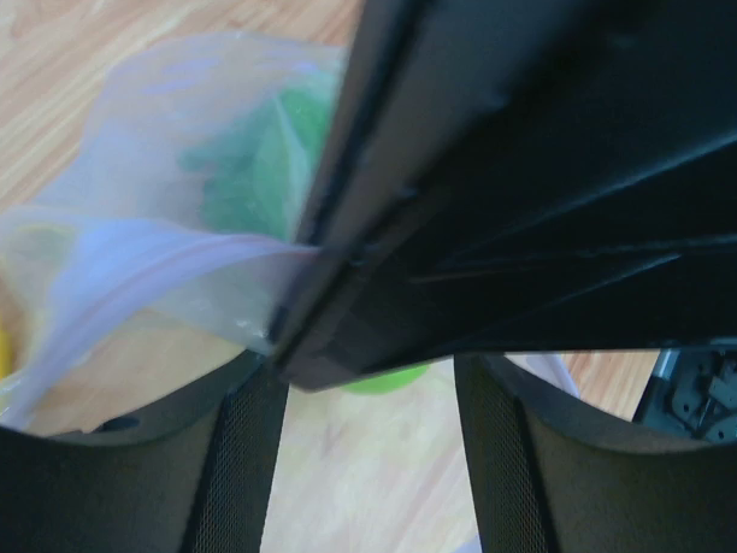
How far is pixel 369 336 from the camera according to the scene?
65 mm

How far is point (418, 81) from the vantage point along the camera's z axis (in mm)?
37

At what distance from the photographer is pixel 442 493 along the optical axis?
1.067ft

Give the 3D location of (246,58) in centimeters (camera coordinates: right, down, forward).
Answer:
(-9.1, -16.3, 35.0)

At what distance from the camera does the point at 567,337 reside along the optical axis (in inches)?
2.48

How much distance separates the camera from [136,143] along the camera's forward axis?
0.971 feet

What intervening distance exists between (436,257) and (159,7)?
38.8 cm

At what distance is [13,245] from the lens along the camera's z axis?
28.7 centimetres

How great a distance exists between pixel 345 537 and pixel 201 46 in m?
0.36

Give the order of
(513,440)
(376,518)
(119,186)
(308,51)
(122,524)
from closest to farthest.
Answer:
(122,524)
(513,440)
(119,186)
(376,518)
(308,51)

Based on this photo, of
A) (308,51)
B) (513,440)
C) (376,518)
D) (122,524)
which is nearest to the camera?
(122,524)

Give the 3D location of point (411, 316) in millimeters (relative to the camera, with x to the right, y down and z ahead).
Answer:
(6, 5, 61)

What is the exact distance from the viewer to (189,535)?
0.267 feet

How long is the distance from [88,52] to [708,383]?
54.9 centimetres

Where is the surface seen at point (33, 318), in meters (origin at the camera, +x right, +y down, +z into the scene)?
(-0.201, 0.025, 0.282)

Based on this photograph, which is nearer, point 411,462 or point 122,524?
point 122,524

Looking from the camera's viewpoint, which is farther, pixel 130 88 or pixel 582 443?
pixel 130 88

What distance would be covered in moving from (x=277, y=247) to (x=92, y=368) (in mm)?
281

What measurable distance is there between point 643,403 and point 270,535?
0.31m

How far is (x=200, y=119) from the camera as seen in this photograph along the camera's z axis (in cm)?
30.8

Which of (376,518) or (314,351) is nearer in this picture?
(314,351)

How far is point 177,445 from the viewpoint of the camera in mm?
75

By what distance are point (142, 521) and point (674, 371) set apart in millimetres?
440
